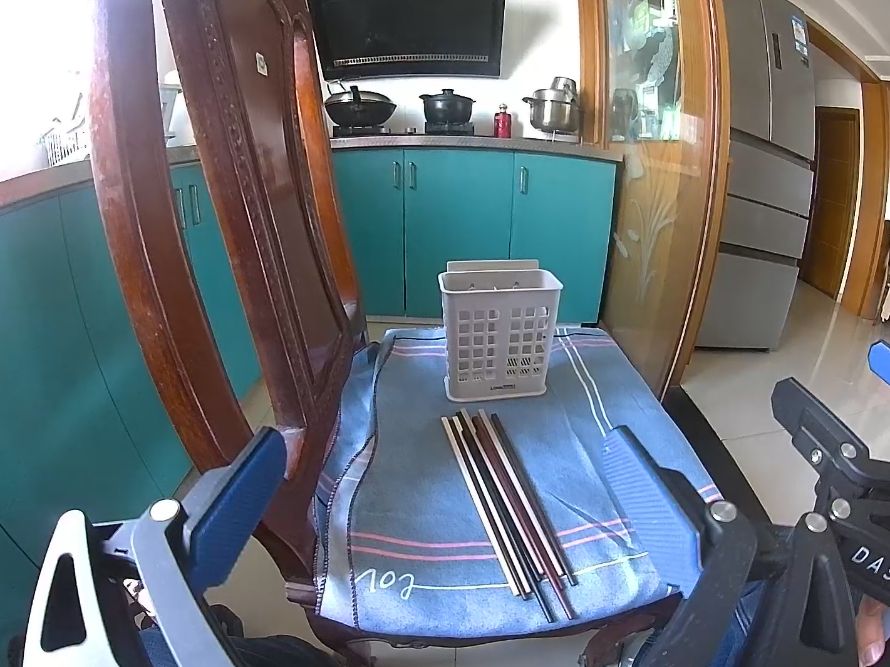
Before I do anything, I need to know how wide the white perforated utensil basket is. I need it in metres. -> 0.136m
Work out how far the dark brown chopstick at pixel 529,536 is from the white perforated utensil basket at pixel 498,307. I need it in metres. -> 0.255m
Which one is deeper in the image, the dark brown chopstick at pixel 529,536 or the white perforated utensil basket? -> the white perforated utensil basket
